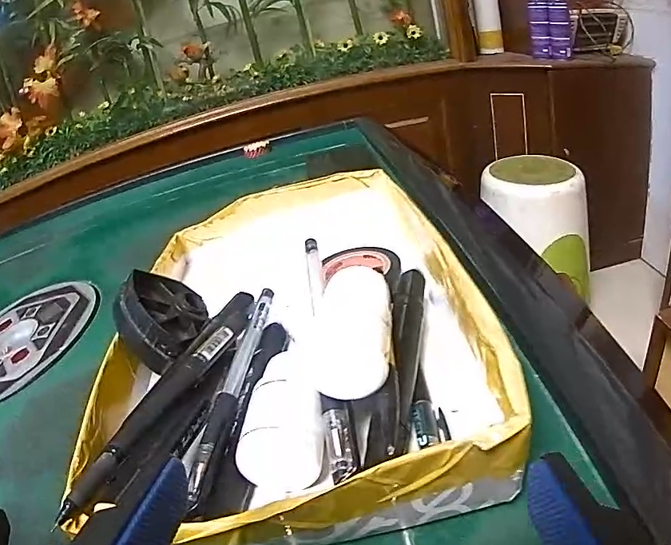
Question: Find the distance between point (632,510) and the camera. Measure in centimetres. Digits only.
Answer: 15

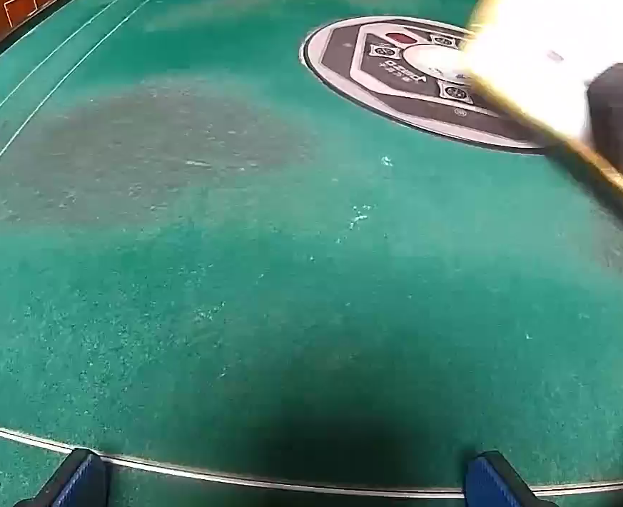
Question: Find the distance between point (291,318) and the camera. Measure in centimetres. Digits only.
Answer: 14

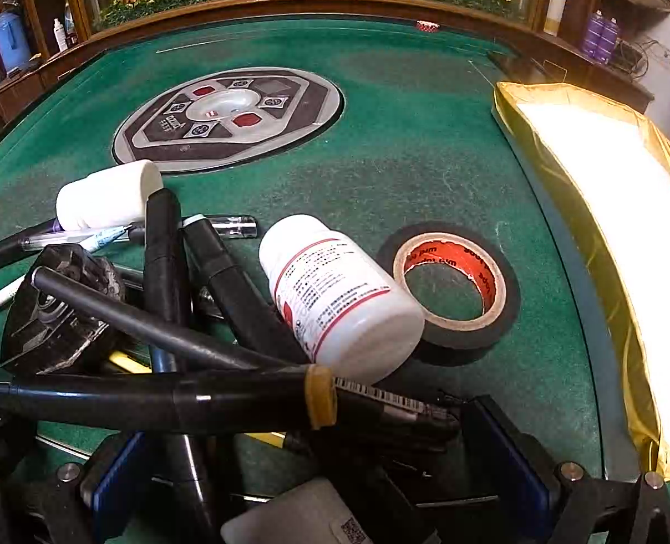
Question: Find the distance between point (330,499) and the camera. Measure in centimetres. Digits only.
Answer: 7

